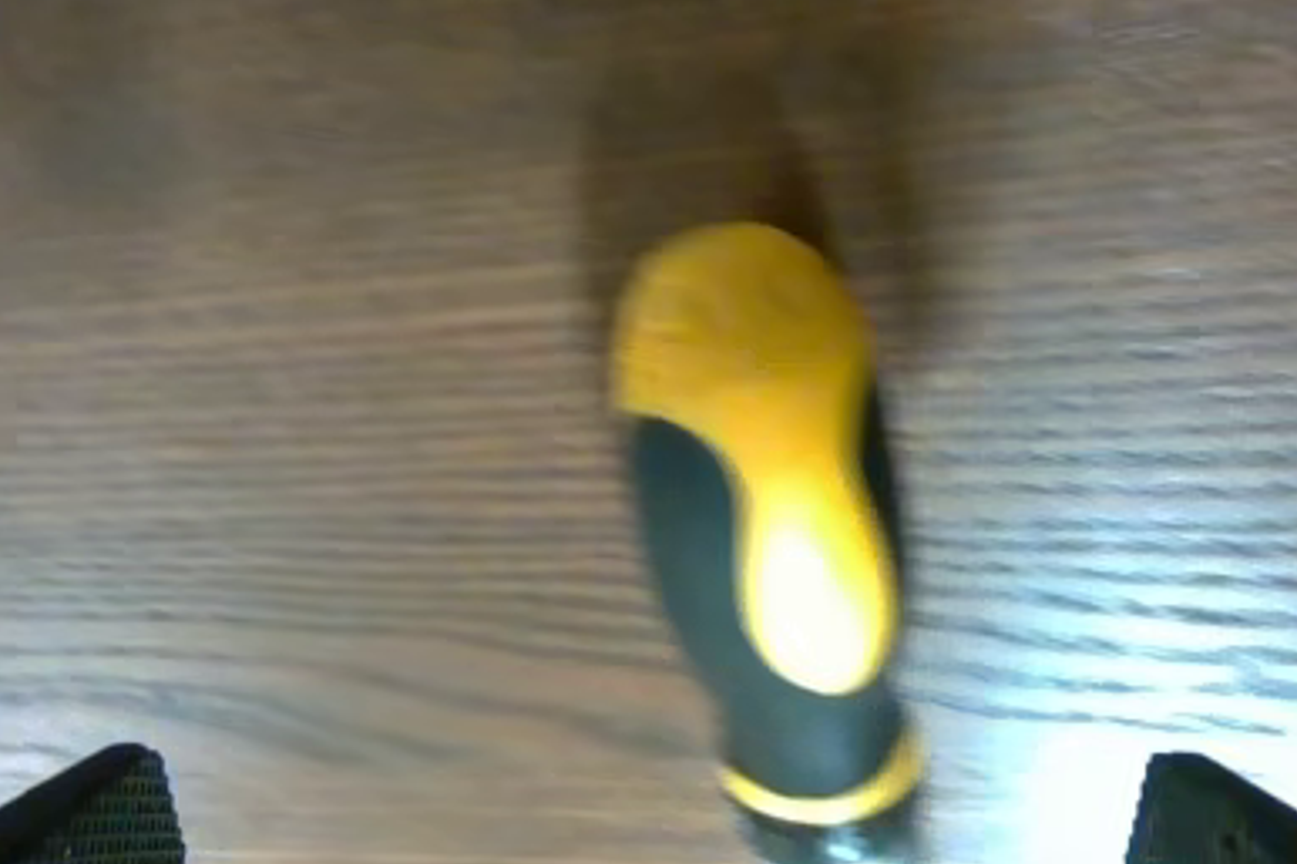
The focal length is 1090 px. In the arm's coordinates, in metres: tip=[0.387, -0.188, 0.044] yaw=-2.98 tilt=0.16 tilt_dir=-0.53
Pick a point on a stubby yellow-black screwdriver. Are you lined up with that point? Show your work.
Stubby yellow-black screwdriver: at (740, 374)
Spot straight below the gripper: (682, 647)
Gap right in the image ≈ 0.006 m
Gap up in the image ≈ 0.032 m
Image right, in the arm's axes = (cos(yaw), sin(yaw)) = (cos(-2.98), sin(-2.98)) = (-0.987, -0.161)
Image up, in the arm's axes = (-sin(yaw), cos(yaw)) = (0.161, -0.987)
Move = gap right × image right + gap up × image up = 0.006 × (-0.987, -0.161) + 0.032 × (0.161, -0.987) = (-0.001, -0.033) m
Target = tip + move = (0.387, -0.188) + (-0.001, -0.033) = (0.386, -0.221) m
Distance to move = √((-0.001)² + (-0.033)²) = 0.033 m
Lined up (within 0.02 m)? 0.033 ≥ 0.02, so no
